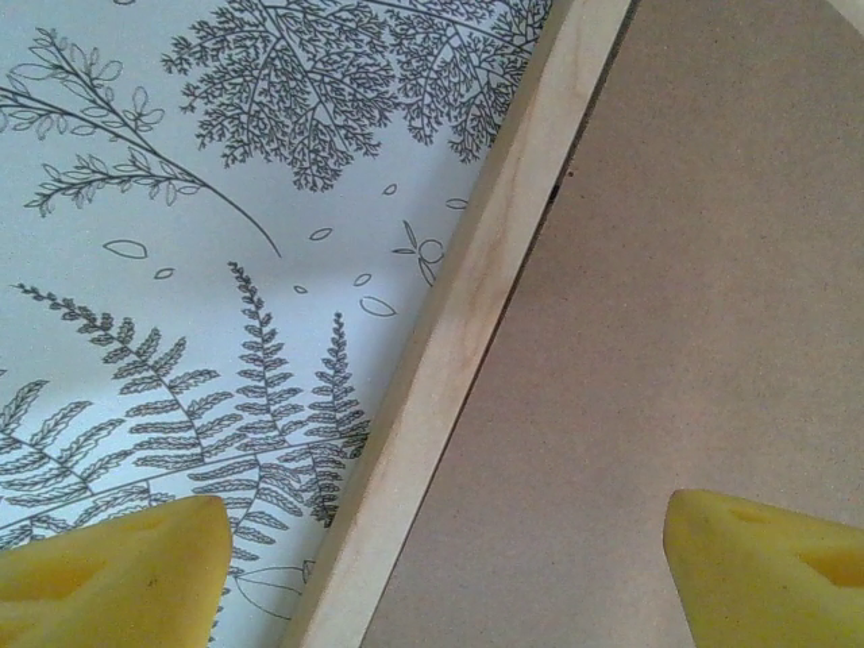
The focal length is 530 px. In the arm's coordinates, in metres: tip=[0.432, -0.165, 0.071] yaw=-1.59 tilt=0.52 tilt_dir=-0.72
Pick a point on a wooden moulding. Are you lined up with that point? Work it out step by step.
Wooden moulding: pixel (459, 339)
Where the gripper would land: (393, 457)
Offset right in the image ≈ 0.017 m
Offset up in the image ≈ 0.028 m
Image right, in the arm's axes = (cos(yaw), sin(yaw)) = (cos(-1.59), sin(-1.59)) = (-0.019, -1.000)
Image up, in the arm's axes = (-sin(yaw), cos(yaw)) = (1.000, -0.019)
Move = offset right × image right + offset up × image up = 0.017 × (-0.019, -1.000) + 0.028 × (1.000, -0.019) = (0.028, -0.018) m
Goal = tip + move = (0.432, -0.165) + (0.028, -0.018) = (0.460, -0.183) m
Distance to move = √(0.028² + (-0.018)²) = 0.033 m
Lined up (within 0.02 m)? 0.033 ≥ 0.02, so no
